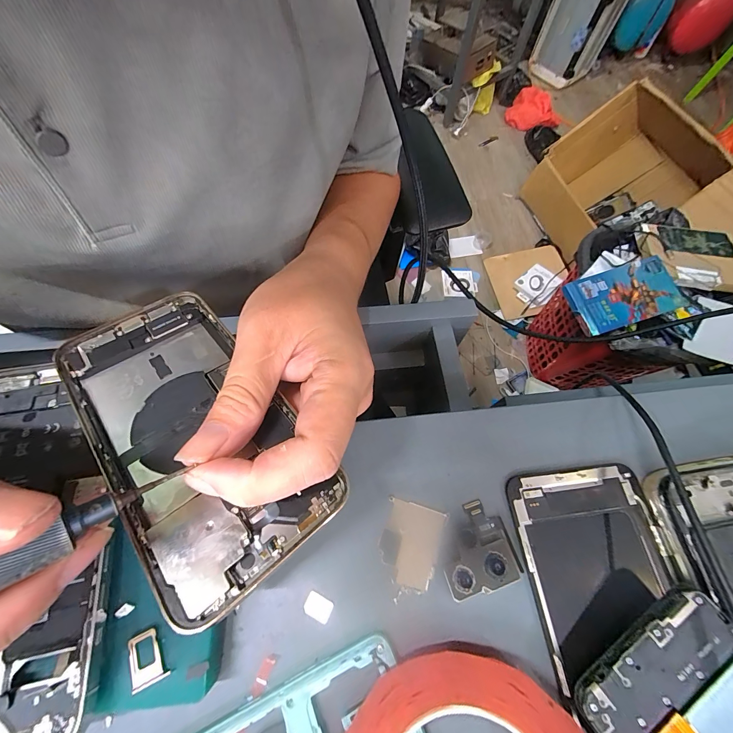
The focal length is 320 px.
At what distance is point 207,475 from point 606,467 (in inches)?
8.00

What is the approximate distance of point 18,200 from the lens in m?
0.165

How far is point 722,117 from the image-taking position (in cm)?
145.4

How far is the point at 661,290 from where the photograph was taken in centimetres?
62.2

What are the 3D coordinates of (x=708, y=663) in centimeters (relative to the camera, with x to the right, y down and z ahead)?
(13.8, 12.0, 13.1)

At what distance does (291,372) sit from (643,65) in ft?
8.979

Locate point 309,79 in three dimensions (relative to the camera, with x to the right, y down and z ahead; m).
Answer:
(-0.033, -0.169, 0.191)

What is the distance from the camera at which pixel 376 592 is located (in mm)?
157

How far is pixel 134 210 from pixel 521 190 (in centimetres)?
145.5

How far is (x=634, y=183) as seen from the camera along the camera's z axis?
44.06 inches

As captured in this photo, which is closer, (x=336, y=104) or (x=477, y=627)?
(x=477, y=627)

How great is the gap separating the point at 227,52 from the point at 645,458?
30.9 cm

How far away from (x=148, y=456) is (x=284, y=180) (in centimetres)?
19.1

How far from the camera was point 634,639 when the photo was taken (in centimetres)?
13.7

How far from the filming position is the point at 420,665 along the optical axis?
14.0cm

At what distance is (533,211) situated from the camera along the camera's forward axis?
3.927ft

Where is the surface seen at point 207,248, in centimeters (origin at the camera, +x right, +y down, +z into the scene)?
(-11.6, -8.5, 23.5)

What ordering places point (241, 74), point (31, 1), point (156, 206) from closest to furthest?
point (31, 1) → point (241, 74) → point (156, 206)

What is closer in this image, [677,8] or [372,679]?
[372,679]

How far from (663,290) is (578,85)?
5.271ft

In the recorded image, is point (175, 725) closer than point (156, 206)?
Yes

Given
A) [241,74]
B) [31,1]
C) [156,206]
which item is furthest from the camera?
[156,206]

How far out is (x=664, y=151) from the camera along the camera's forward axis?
3.497 feet
